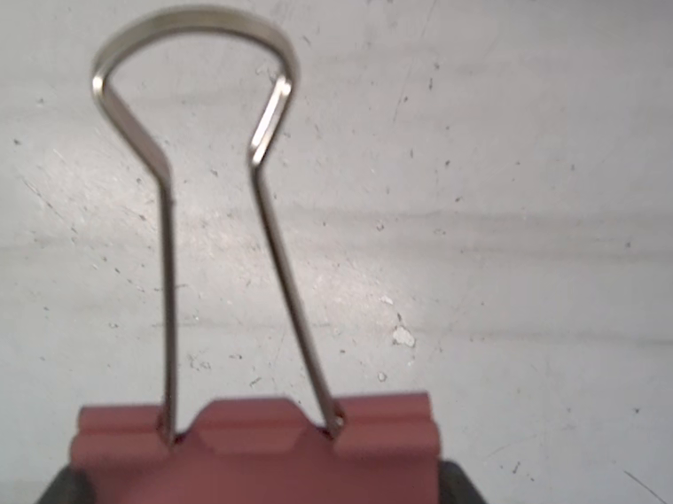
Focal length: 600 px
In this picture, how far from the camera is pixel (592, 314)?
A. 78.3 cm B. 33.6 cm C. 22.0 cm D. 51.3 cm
C
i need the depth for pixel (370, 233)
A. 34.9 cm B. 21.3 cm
B
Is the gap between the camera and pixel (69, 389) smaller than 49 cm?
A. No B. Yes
B
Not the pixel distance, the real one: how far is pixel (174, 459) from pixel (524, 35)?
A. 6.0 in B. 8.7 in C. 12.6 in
A
